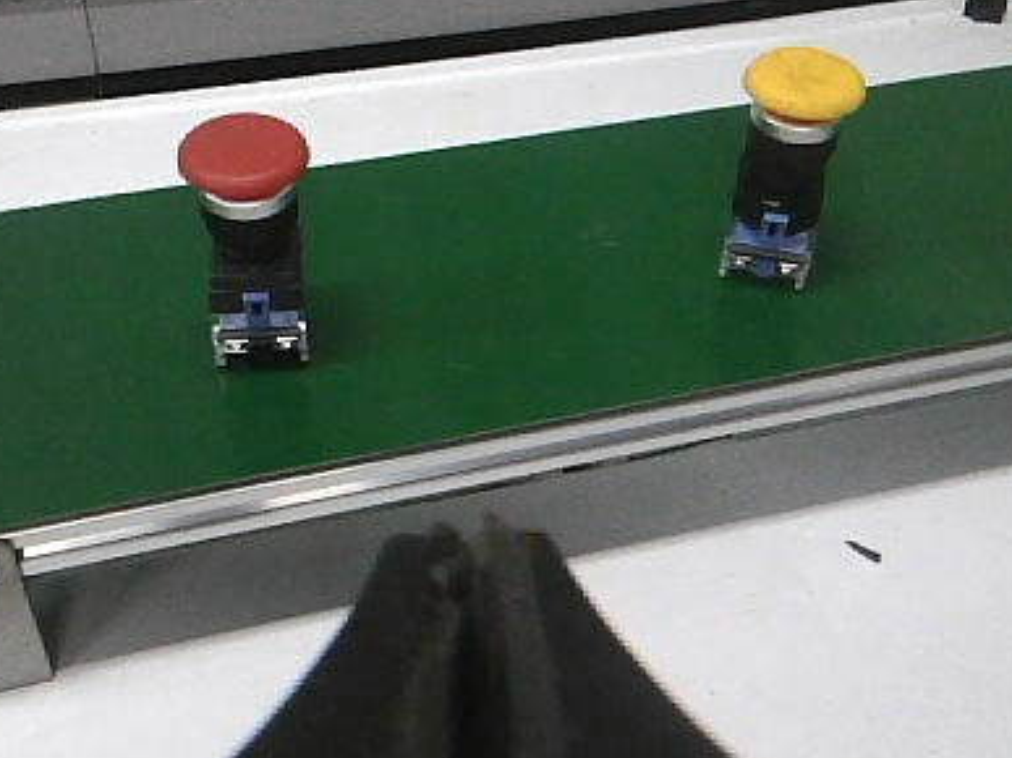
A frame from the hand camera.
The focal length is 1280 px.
How wide is the red cap, so I know how far to open the claw (centimetres)? Roughly is fine.
roughly 4 centimeters
Depth estimate for the red cap, please. (Unit: centimetres) Roughly is fine.
roughly 36 centimeters
